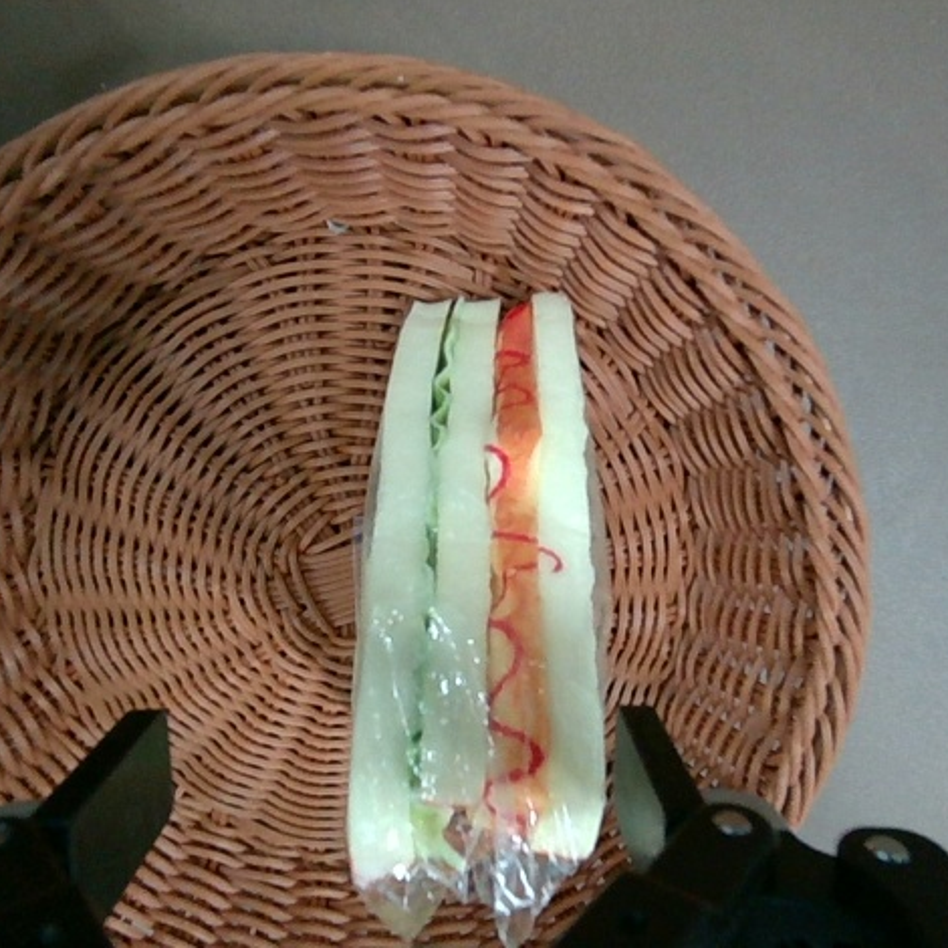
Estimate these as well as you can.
Operator: To get to the wrapped sandwich near (483, 608) in this view, which way must the basket near (87, 384) slide, left or right?
Robot: right
Operator: Is the wrapped sandwich near (483, 608) a place that the basket near (87, 384) reaches by moving closer to the camera or farther from the camera?
Robot: closer
Operator: Relative to the photo, should the wrapped sandwich near (483, 608) be pushed down or up so it arrives at the basket near (87, 384)?
Robot: up
